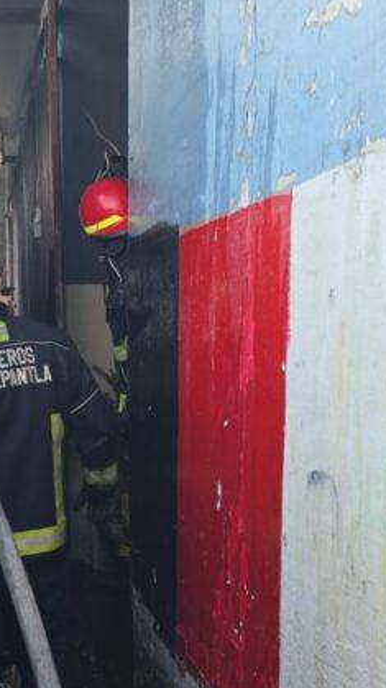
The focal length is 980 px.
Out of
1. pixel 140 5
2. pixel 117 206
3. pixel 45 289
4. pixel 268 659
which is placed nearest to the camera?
pixel 268 659

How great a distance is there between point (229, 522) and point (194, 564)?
0.39m

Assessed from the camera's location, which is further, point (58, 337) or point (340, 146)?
point (58, 337)

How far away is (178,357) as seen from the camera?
3.02m

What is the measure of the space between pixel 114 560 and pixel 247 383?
7.07ft

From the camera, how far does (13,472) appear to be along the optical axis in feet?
11.2

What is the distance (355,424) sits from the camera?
1689mm

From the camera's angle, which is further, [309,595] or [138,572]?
[138,572]

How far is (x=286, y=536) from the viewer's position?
2.01 m

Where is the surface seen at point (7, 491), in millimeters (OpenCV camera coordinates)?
(-654, 520, 3401)

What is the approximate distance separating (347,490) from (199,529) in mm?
1066

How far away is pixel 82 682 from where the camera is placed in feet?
11.7

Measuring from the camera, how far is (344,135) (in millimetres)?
1771

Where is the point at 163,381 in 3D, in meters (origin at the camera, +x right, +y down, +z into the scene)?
(-0.10, 0.13, 3.23)

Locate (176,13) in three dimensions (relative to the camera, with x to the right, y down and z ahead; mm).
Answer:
(-56, -928, 3021)

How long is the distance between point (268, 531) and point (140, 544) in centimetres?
153

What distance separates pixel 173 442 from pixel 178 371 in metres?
0.23

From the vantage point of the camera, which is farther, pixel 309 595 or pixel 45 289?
pixel 45 289

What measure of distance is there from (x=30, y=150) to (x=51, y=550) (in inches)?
223

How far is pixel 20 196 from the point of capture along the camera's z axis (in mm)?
9634

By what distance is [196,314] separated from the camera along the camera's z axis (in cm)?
280

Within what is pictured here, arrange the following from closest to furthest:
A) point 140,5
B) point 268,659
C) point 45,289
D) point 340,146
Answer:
point 340,146 < point 268,659 < point 140,5 < point 45,289

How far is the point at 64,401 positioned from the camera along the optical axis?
3634mm
